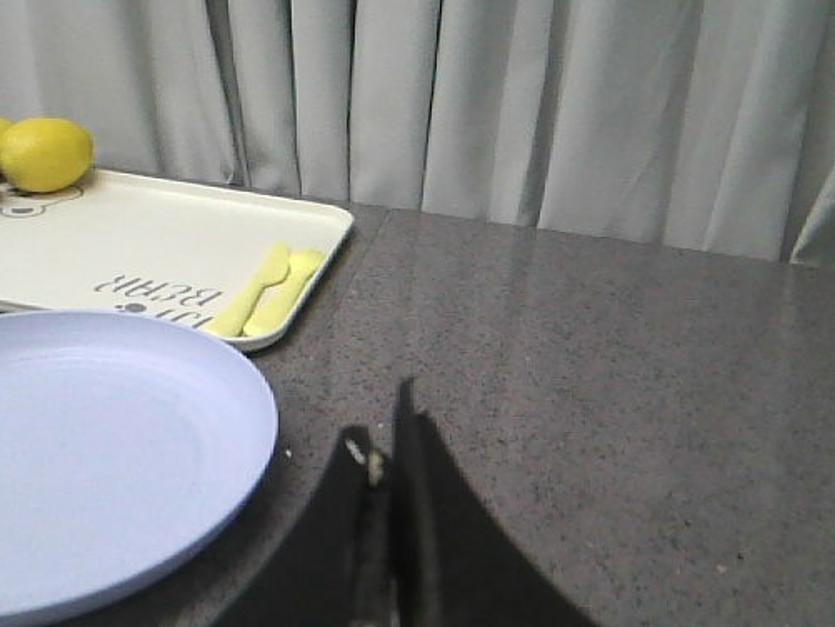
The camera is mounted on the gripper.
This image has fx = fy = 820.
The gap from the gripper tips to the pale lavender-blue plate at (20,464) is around 338 millimetres.
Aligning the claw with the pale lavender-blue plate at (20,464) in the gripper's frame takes 175 millimetres to the left and 161 millimetres down.
